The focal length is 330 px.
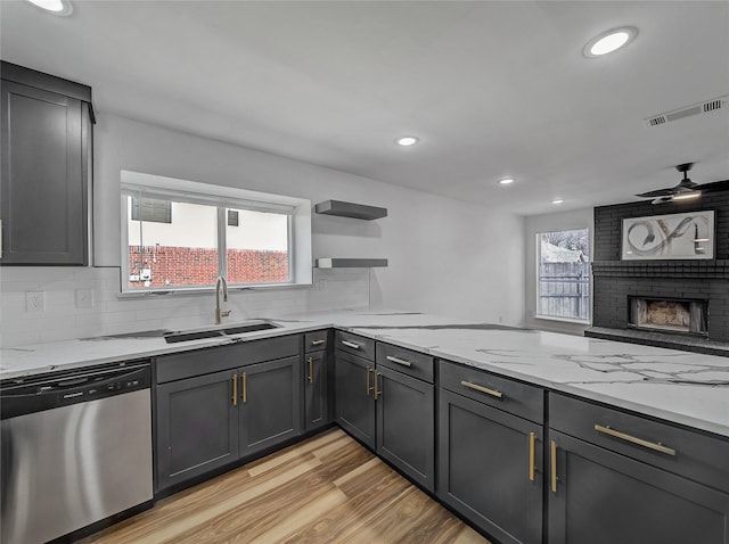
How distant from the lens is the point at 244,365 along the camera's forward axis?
86.4 inches

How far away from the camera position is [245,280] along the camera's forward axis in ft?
10.0

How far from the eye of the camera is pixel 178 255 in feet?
8.77

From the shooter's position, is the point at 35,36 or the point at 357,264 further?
the point at 357,264

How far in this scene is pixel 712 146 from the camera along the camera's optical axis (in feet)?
9.23

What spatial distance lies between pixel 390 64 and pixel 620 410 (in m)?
1.84

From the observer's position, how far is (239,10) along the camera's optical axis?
1.36m

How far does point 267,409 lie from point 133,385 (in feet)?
2.81

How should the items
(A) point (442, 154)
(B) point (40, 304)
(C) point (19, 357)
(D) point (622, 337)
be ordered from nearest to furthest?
(C) point (19, 357)
(B) point (40, 304)
(A) point (442, 154)
(D) point (622, 337)

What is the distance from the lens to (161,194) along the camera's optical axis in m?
2.62

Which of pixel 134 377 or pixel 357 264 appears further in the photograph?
pixel 357 264

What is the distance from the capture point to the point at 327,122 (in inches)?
93.7

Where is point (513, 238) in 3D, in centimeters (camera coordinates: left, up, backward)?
(-290, 66, -636)

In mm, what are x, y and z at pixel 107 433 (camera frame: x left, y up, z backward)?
(1344, -843, -1705)

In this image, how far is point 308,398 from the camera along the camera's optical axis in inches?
99.3

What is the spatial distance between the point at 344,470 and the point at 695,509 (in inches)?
70.2

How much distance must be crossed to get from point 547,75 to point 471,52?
0.51 meters

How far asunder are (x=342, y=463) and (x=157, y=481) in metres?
1.12

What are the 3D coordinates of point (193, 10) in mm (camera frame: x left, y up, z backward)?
(717, 1093, -1362)

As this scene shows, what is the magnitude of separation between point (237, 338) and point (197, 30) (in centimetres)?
168

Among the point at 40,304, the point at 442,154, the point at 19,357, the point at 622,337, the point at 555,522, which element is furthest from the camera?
the point at 622,337

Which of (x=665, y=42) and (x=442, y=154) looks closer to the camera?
(x=665, y=42)

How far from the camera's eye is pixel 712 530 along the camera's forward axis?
98 cm
